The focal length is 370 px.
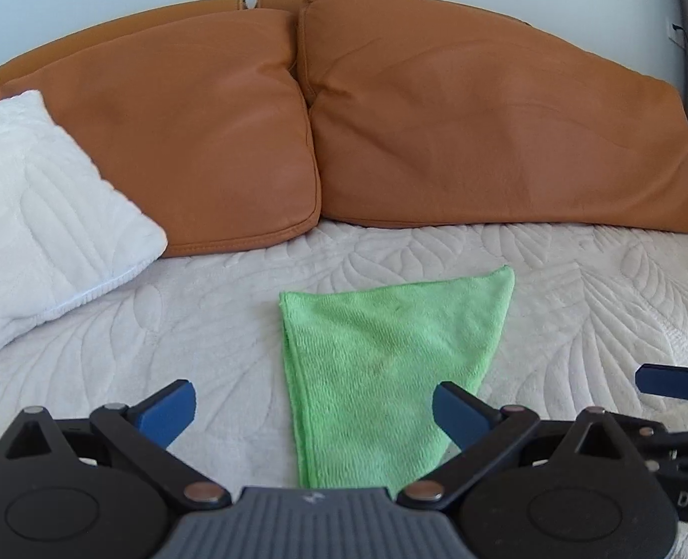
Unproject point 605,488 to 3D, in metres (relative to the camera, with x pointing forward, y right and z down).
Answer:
(0.051, 0.052, 0.039)

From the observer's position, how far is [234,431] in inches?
7.97

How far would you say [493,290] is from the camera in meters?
0.32

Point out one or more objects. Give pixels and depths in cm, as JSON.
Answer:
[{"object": "white quilted pillow", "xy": [12, 207], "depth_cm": 23.1}, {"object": "green towel", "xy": [387, 357], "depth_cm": 25.5}]

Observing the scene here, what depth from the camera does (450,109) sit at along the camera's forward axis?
0.47 metres

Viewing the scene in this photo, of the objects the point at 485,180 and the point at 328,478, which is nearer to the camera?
the point at 328,478

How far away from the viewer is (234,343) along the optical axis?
0.27 metres

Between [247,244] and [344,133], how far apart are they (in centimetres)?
20.1

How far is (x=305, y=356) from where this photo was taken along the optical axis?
25.3cm

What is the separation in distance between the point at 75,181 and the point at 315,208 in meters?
0.27

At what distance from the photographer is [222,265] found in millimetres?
376

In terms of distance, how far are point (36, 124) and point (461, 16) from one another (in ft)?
2.06

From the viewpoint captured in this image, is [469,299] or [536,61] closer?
[469,299]

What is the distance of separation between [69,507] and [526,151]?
22.75 inches

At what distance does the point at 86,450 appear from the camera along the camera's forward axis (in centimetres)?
7.4

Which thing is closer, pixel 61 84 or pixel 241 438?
pixel 241 438

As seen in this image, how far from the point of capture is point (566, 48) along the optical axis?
0.53m

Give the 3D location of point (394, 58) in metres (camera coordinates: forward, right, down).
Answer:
(0.461, 0.077, -0.313)
